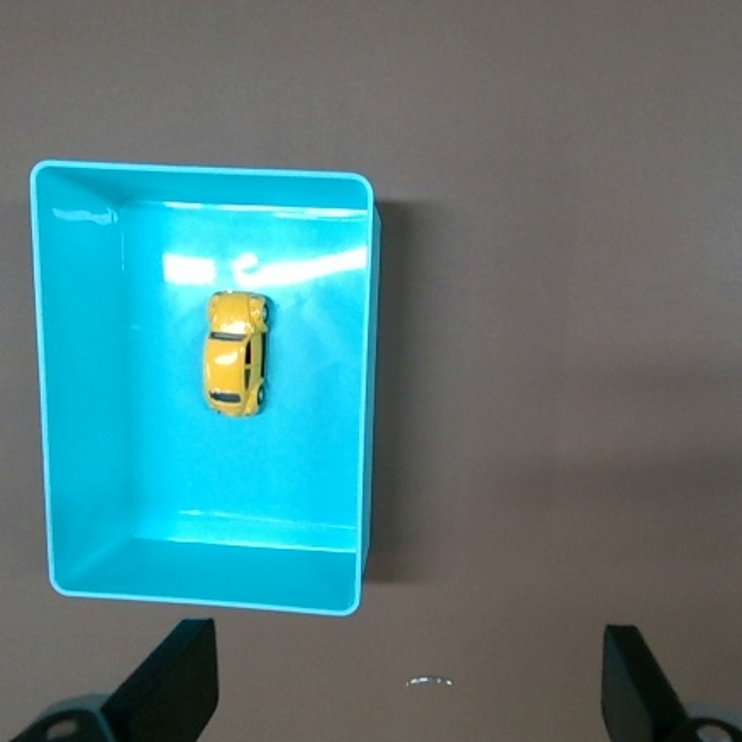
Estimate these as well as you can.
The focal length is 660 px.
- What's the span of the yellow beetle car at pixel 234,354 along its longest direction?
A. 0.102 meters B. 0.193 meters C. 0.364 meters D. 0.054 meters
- A
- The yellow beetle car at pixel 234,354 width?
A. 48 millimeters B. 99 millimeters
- A
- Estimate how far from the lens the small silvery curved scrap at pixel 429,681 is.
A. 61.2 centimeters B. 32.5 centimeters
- A
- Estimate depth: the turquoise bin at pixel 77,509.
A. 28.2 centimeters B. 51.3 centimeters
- B
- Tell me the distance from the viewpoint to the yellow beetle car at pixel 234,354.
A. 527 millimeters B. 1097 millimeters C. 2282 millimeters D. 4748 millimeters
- A
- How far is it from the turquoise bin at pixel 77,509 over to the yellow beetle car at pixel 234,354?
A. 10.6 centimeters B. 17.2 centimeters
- B
